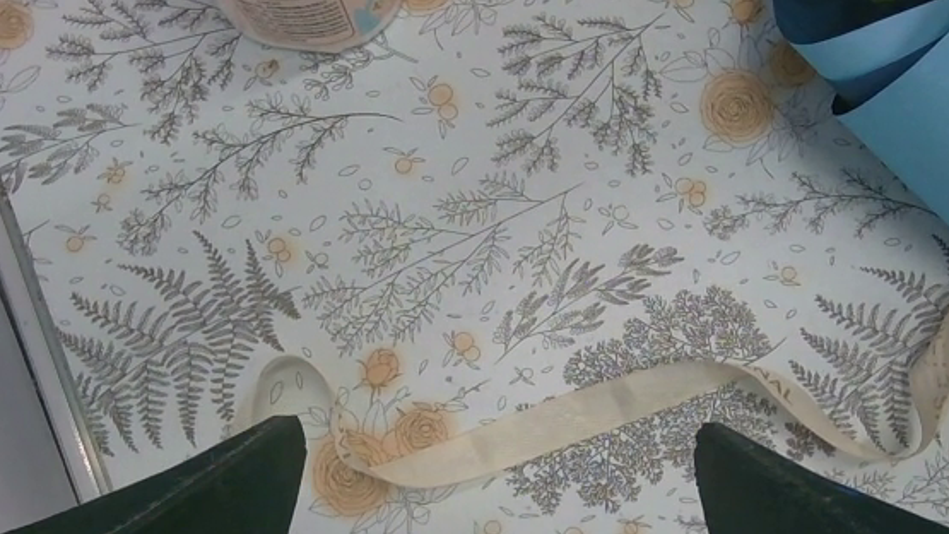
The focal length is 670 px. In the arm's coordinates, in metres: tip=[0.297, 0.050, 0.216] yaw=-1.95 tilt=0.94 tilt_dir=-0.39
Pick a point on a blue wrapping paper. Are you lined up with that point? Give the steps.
Blue wrapping paper: pixel (948, 88)
Where the gripper would land if it went straight down: (493, 413)
Error right in the image ≈ 0.192 m
Error up in the image ≈ 0.141 m
Image right, in the arm's axes = (cos(yaw), sin(yaw)) = (cos(-1.95), sin(-1.95)) = (-0.370, -0.929)
Image up, in the arm's axes = (-sin(yaw), cos(yaw)) = (0.929, -0.370)
Move = error right · image right + error up · image up = 0.192 · (-0.370, -0.929) + 0.141 · (0.929, -0.370) = (0.060, -0.231) m
Goal = tip + move = (0.297, 0.050) + (0.060, -0.231) = (0.357, -0.181) m
Distance to move = √(0.060² + (-0.231)²) = 0.239 m
Lined up (within 0.02 m)? 0.239 ≥ 0.02, so no
